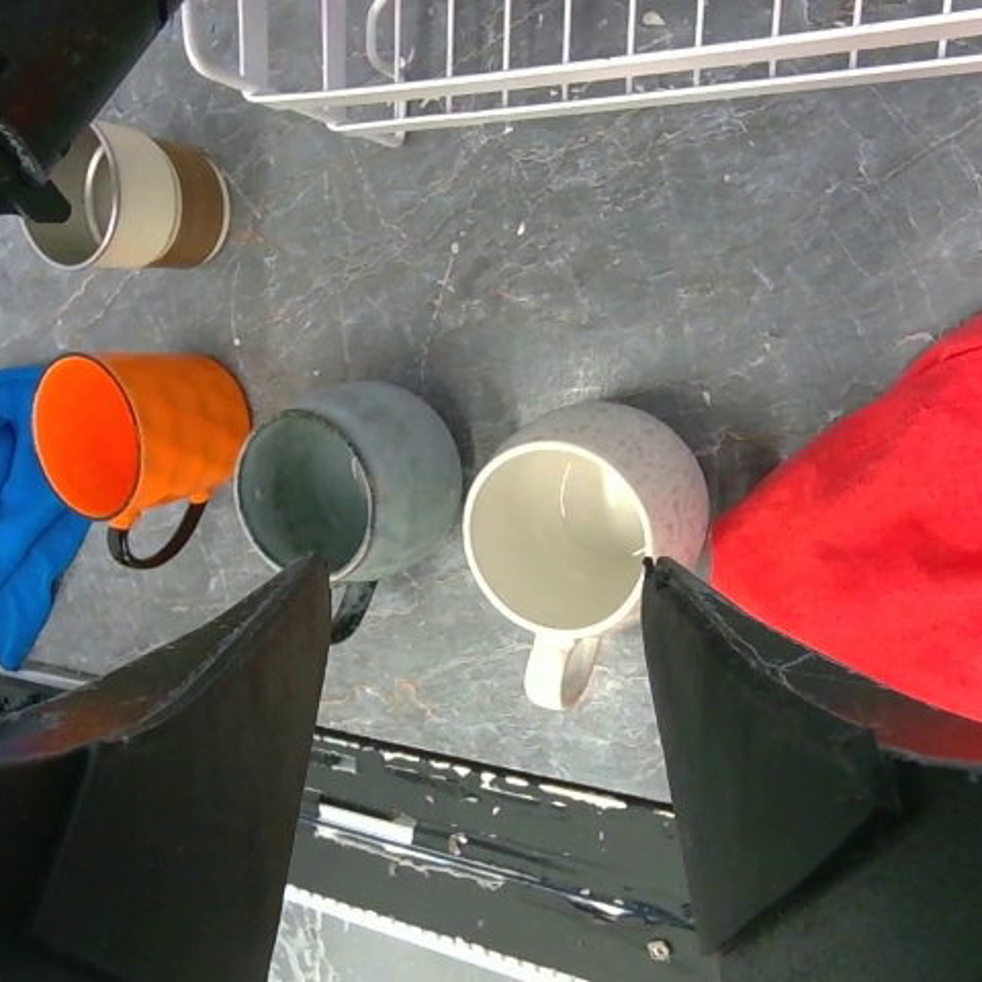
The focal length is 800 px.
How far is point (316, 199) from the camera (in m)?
0.428
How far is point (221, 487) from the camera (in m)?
0.498
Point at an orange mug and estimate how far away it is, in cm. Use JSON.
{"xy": [158, 424], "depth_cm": 40.9}
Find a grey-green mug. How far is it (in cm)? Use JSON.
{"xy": [340, 510], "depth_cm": 40.7}
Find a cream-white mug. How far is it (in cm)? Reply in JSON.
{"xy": [577, 571], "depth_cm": 34.3}
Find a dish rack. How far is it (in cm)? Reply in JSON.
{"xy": [473, 56], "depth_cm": 37.4}
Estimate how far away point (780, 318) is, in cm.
33.6
